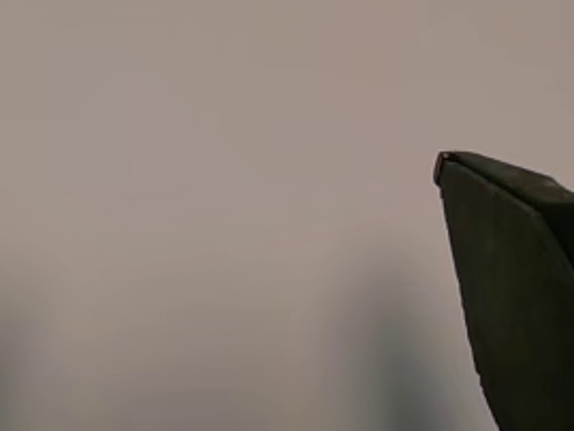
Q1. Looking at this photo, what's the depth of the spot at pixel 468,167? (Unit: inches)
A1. 4.9 in

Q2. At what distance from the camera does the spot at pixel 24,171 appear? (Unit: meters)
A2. 0.193 m

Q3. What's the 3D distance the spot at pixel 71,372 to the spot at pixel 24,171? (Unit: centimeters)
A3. 5.2 cm

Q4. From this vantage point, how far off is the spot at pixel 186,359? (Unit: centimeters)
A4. 17.0 cm

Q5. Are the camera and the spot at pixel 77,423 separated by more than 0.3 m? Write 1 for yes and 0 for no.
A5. 0

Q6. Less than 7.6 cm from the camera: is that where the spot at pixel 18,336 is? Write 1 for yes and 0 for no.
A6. 0

